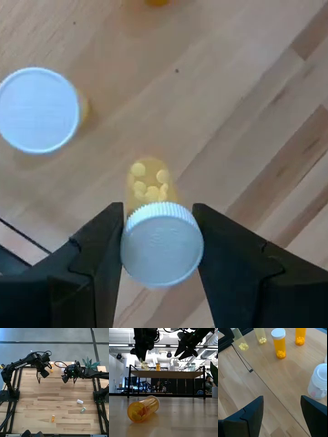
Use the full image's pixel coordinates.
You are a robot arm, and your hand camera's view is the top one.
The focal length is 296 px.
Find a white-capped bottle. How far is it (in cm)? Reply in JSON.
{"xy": [36, 108], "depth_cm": 9.0}
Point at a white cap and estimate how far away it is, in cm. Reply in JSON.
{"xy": [159, 239], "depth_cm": 8.7}
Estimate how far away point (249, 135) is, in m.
0.309
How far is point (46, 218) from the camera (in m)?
0.160
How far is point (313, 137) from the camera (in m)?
0.314
